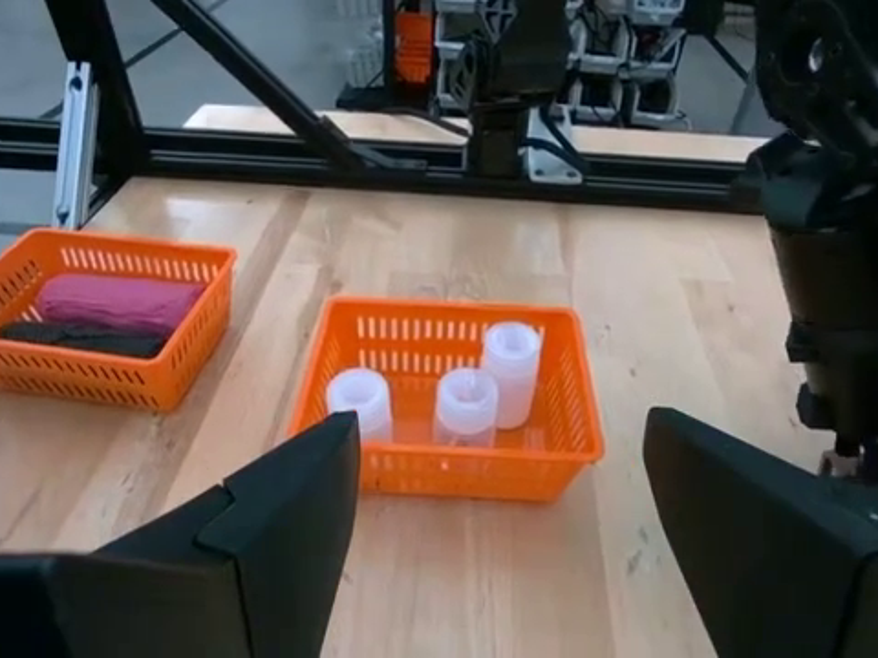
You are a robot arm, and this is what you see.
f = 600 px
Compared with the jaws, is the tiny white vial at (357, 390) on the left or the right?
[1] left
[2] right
[1] left
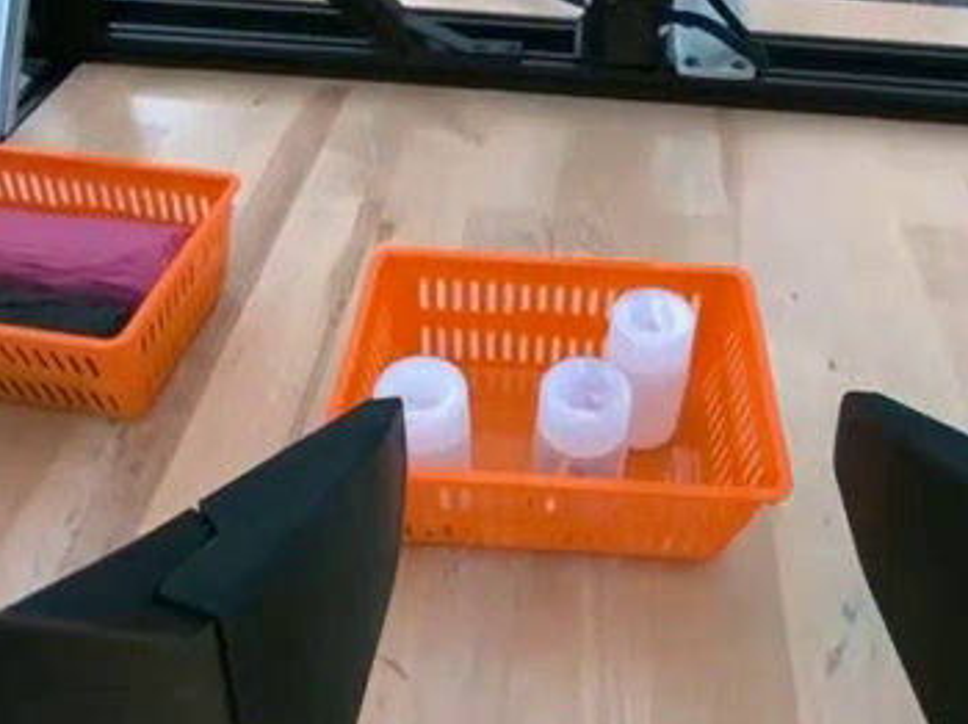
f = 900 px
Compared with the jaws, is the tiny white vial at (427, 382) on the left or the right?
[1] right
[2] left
[2] left
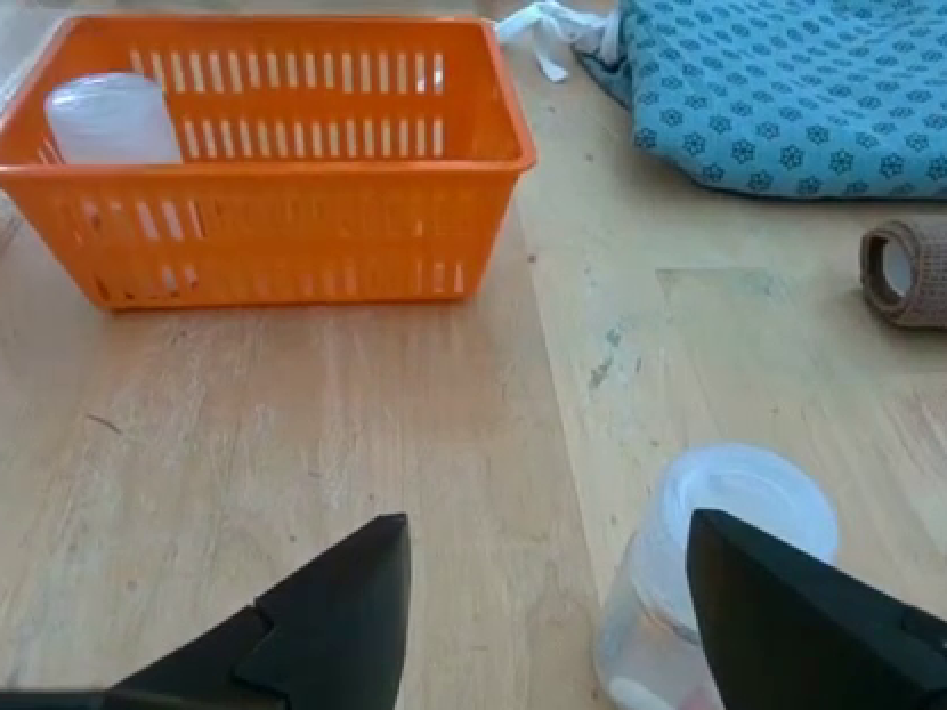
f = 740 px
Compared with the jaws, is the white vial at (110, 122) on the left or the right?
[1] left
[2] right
[1] left
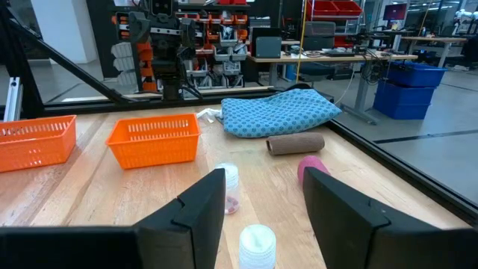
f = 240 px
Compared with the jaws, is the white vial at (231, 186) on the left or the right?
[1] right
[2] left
[2] left
